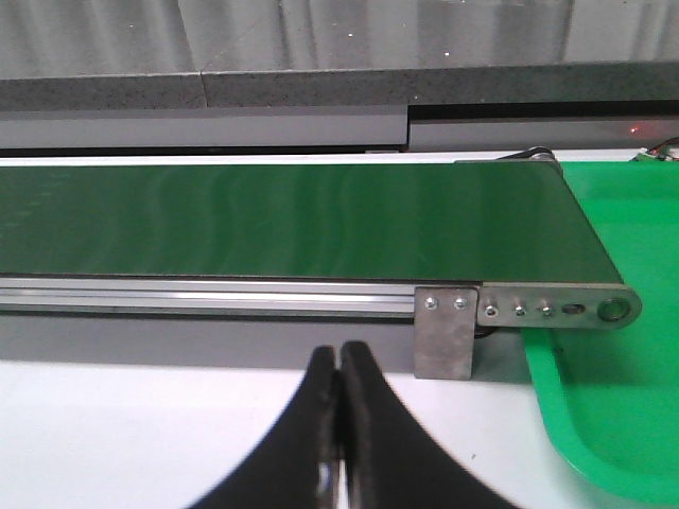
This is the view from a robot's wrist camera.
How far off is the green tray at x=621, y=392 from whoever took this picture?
29.6 centimeters

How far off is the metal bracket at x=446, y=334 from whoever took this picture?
29.6 centimeters

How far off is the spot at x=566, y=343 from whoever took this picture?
33.1 centimeters

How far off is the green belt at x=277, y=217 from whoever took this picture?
35.2 centimeters

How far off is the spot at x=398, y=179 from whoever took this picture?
38.7 centimeters

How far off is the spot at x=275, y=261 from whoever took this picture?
30.9 centimeters

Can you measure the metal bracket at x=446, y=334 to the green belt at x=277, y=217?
13.6 centimeters

